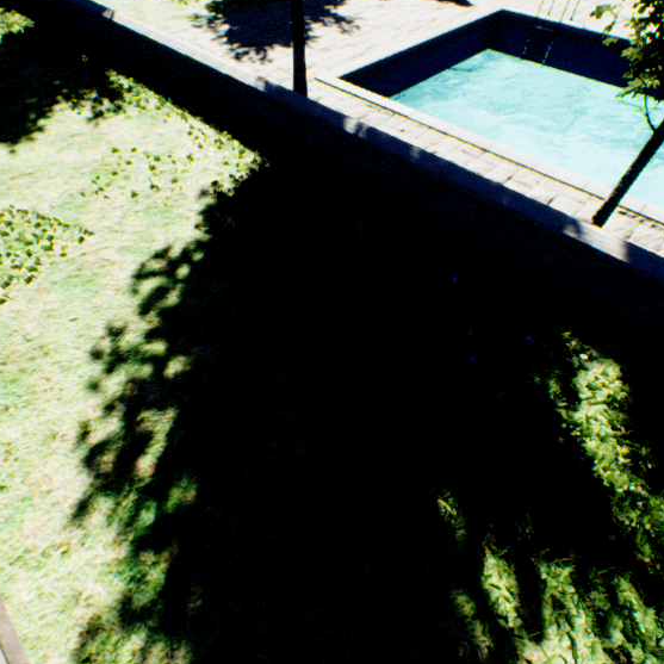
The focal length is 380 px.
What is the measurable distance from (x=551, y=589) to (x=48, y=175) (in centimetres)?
809

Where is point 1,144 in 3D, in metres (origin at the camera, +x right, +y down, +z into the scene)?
(-5.70, -3.23, 6.37)

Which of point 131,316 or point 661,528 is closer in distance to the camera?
point 661,528

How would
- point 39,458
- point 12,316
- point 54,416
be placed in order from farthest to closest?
point 12,316 > point 54,416 > point 39,458

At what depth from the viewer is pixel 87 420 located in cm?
356

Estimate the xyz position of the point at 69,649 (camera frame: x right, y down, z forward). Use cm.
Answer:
(-180, 217, 261)

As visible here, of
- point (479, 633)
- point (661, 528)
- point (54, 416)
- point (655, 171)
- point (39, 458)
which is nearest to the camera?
point (479, 633)

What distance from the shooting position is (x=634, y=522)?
320cm

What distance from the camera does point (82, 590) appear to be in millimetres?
2803

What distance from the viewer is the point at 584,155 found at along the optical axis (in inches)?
432

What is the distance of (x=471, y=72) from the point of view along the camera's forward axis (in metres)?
12.5

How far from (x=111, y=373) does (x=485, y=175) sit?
19.9ft

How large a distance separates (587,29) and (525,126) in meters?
2.62

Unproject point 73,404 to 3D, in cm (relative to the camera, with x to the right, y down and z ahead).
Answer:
(-251, 70, 365)

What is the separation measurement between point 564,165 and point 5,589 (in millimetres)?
13550

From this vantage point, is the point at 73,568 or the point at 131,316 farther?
the point at 131,316

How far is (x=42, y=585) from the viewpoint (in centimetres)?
281

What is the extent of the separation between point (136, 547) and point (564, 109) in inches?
604

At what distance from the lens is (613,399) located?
3837 mm

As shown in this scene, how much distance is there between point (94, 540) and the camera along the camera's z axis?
2.99 meters

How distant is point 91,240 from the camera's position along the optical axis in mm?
5029

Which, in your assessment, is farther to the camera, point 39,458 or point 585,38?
point 585,38

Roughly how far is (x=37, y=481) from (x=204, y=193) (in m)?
4.23
